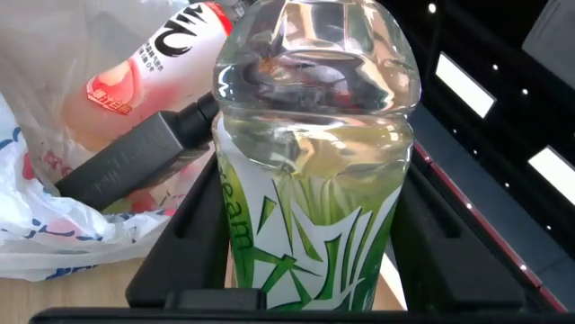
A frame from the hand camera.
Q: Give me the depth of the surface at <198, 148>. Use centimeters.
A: 22.4 cm from the camera.
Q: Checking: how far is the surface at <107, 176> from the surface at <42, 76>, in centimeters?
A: Roughly 11.9 cm.
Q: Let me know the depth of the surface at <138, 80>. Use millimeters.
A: It's 266 mm away.
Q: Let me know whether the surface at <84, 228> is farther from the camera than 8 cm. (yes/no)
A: yes
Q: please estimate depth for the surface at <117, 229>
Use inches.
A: 6.4 in, roughly.
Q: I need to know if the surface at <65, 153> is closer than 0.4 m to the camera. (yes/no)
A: yes
